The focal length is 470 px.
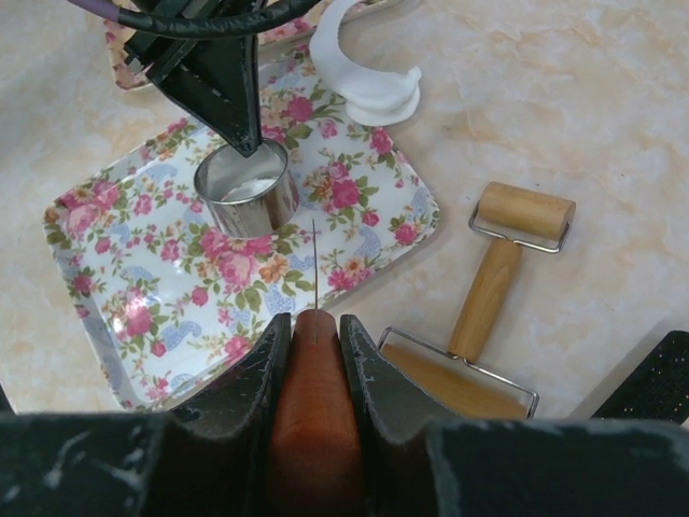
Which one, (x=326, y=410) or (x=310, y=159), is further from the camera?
(x=310, y=159)

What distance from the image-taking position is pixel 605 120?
1.247 feet

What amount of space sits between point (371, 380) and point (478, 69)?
38.1 cm

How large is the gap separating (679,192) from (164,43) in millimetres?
383

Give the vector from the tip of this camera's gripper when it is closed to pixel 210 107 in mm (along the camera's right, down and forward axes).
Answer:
(-83, -124, 165)

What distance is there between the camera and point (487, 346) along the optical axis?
349mm

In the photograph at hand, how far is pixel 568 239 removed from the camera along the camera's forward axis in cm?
36.1

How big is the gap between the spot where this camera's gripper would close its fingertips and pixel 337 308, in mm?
221

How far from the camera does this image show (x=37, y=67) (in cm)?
46.9

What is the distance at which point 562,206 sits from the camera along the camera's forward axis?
1.048 ft

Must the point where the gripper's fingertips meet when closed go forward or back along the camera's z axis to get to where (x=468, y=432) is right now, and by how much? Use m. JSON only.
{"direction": "back", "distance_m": 0.115}

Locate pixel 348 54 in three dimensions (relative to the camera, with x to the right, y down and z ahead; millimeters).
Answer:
(3, -186, 425)

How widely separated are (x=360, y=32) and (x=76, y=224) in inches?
12.32

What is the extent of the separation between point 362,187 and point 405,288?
0.09m

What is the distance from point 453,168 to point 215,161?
0.624 feet

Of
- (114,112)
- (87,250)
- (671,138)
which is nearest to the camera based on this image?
(671,138)

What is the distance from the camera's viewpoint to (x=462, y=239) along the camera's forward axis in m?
0.37

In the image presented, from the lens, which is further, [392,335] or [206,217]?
[206,217]

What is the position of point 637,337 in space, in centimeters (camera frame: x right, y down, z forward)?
(21.1, 5.7, 33.8)

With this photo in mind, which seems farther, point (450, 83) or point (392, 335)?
point (450, 83)

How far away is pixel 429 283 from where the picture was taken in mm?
366

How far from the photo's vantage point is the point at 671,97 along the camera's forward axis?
37.8 centimetres

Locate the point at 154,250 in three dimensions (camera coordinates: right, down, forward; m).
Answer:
(-0.165, -0.007, 0.398)

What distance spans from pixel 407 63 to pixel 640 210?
0.23m

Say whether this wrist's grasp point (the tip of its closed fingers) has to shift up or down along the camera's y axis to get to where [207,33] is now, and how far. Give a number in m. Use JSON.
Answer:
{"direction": "up", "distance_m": 0.145}

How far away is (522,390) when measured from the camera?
1.087 ft

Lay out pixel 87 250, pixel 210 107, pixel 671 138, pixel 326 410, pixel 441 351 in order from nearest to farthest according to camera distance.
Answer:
pixel 326 410, pixel 210 107, pixel 441 351, pixel 671 138, pixel 87 250
